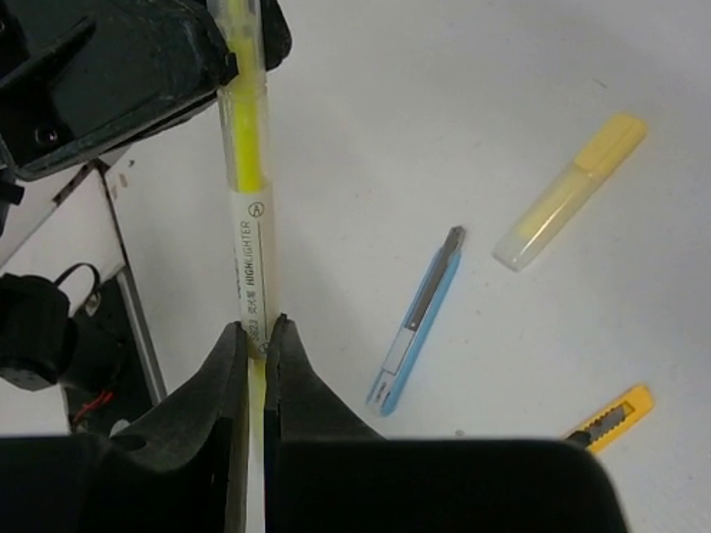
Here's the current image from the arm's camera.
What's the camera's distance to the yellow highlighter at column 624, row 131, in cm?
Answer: 34.5 centimetres
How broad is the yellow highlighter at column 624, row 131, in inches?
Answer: 0.9 inches
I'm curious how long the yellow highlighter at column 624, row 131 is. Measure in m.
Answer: 0.119 metres
